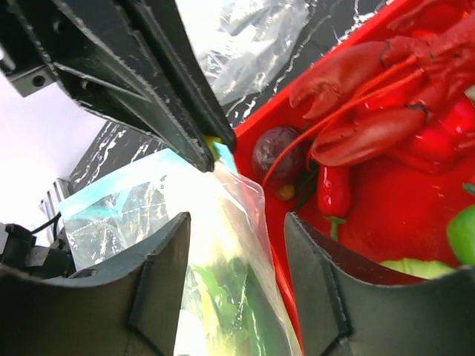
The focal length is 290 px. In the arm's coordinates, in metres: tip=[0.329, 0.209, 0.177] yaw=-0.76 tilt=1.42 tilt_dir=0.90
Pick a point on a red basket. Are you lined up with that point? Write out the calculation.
Red basket: at (404, 207)
Spot straight below the gripper: (336, 274)
Offset right in the image ≈ 0.071 m
Offset up in the image ≈ 0.049 m
Image right, in the arm's axes = (cos(yaw), sin(yaw)) = (cos(-0.76), sin(-0.76)) = (0.725, -0.689)
Image up, in the arm's axes = (-sin(yaw), cos(yaw)) = (0.689, 0.725)
Move = offset right × image right + offset up × image up = 0.071 × (0.725, -0.689) + 0.049 × (0.689, 0.725) = (0.085, -0.013) m
New position = tip + move = (0.329, 0.209) + (0.085, -0.013) = (0.414, 0.196) m
Distance to move = √(0.085² + (-0.013)²) = 0.086 m
Lined up (within 0.02 m)? 0.086 ≥ 0.02, so no
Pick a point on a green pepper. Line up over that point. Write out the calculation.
Green pepper: at (461, 228)
Spot straight below the gripper: (336, 274)
Offset right in the image ≈ 0.098 m
Offset up in the image ≈ 0.005 m
Image right, in the arm's axes = (cos(yaw), sin(yaw)) = (cos(-0.76), sin(-0.76)) = (0.725, -0.689)
Image up, in the arm's axes = (-sin(yaw), cos(yaw)) = (0.689, 0.725)
Move = offset right × image right + offset up × image up = 0.098 × (0.725, -0.689) + 0.005 × (0.689, 0.725) = (0.074, -0.064) m
New position = tip + move = (0.329, 0.209) + (0.074, -0.064) = (0.403, 0.145) m
Distance to move = √(0.074² + (-0.064)²) = 0.098 m
Lined up before moving (within 0.02 m)? 0.098 ≥ 0.02, so no
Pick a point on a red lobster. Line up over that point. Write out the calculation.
Red lobster: at (384, 109)
Spot straight below the gripper: (336, 274)
Offset right in the image ≈ 0.080 m
Offset up in the image ≈ 0.096 m
Image right, in the arm's axes = (cos(yaw), sin(yaw)) = (cos(-0.76), sin(-0.76)) = (0.725, -0.689)
Image up, in the arm's axes = (-sin(yaw), cos(yaw)) = (0.689, 0.725)
Move = offset right × image right + offset up × image up = 0.080 × (0.725, -0.689) + 0.096 × (0.689, 0.725) = (0.124, 0.014) m
New position = tip + move = (0.329, 0.209) + (0.124, 0.014) = (0.453, 0.223) m
Distance to move = √(0.124² + 0.014²) = 0.125 m
Lined up before moving (within 0.02 m)? 0.125 ≥ 0.02, so no
